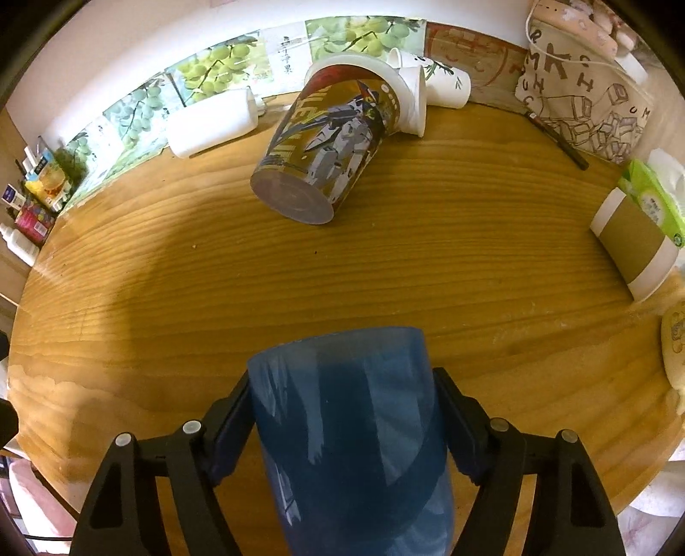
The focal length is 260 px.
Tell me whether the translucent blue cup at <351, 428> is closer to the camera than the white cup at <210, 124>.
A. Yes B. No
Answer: A
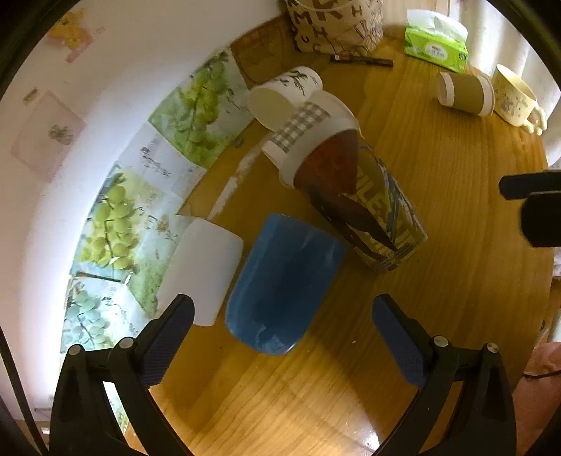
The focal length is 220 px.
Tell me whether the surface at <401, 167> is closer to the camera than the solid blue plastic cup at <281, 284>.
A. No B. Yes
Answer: A
